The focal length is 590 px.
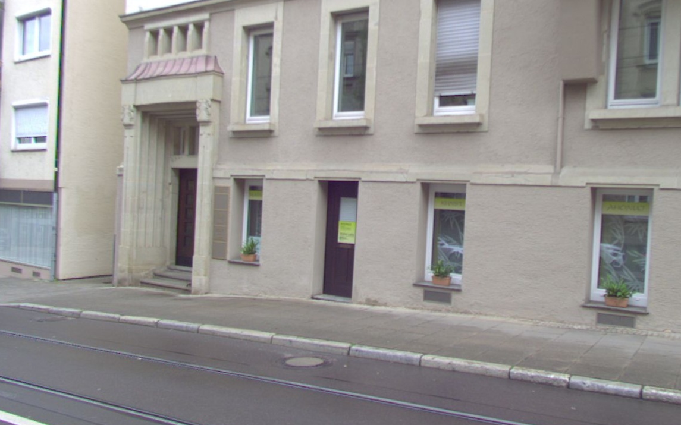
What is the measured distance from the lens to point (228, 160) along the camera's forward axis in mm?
12979

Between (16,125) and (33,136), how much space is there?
1.16 m

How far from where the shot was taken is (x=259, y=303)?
38.7ft

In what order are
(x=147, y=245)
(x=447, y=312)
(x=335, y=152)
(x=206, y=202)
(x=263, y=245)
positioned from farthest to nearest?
(x=147, y=245), (x=206, y=202), (x=263, y=245), (x=335, y=152), (x=447, y=312)

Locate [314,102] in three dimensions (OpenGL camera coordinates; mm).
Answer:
(-485, 2075, -11584)

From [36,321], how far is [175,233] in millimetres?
4934

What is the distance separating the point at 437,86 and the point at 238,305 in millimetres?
5888

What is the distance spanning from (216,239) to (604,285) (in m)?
7.86

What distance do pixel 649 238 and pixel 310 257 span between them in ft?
19.6

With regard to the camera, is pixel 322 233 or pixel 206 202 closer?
pixel 322 233

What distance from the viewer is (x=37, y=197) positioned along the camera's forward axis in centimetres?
1792

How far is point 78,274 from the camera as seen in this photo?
17422 mm

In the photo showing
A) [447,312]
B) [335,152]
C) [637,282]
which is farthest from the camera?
[335,152]

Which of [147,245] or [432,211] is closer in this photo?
[432,211]

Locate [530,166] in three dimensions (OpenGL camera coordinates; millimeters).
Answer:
(2961, 693, -9058)

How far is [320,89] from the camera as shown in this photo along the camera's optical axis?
11.5 m

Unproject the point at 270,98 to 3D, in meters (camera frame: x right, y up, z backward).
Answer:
(-1.65, 2.65, -14.33)

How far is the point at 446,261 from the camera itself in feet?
34.0

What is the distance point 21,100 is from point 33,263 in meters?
4.81

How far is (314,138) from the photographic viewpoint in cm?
1159

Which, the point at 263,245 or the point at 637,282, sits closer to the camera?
the point at 637,282

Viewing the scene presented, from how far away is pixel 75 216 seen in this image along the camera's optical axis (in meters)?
17.3

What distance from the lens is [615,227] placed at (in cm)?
879
